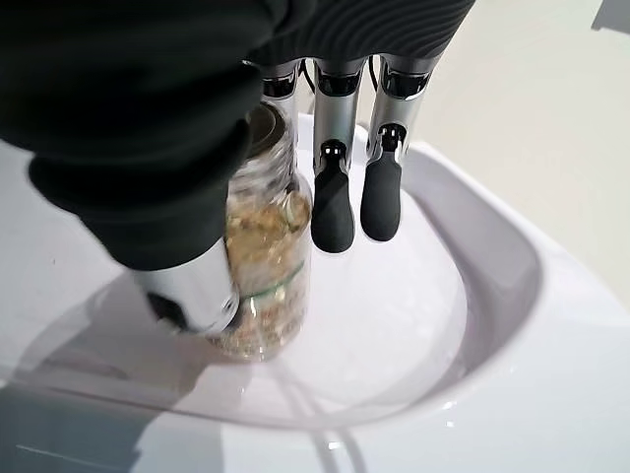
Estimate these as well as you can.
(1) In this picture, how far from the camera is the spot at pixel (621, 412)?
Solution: That's 10.5 centimeters.
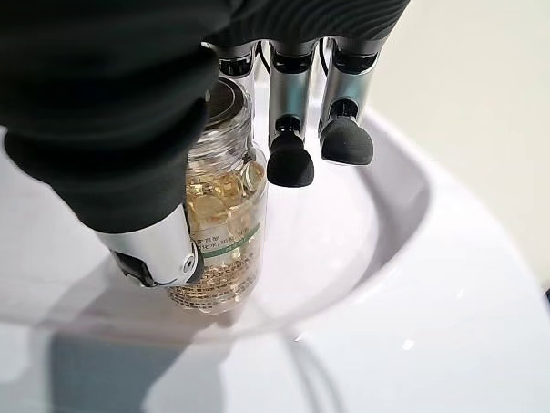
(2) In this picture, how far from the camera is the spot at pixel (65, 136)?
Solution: That's 4.7 centimeters.
